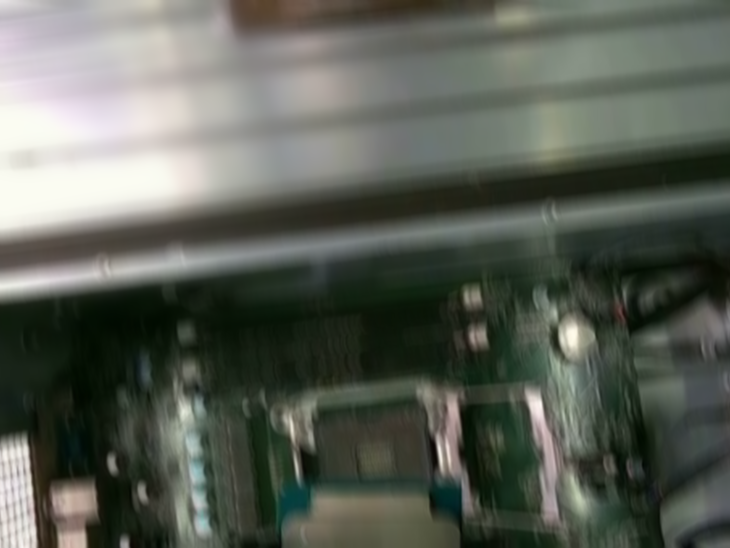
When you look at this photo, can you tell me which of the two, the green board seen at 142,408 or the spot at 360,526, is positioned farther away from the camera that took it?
The green board seen at 142,408.
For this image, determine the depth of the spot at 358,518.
14.6 cm.
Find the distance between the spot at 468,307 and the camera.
33.4 cm.
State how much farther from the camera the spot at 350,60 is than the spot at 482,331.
6.5 cm.
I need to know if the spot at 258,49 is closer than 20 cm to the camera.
No.
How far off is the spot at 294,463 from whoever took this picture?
32.7 cm.
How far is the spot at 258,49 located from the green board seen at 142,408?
22.2 cm.
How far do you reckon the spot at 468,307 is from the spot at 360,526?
20.0 cm.
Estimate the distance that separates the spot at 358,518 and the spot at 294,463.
18.9 cm.
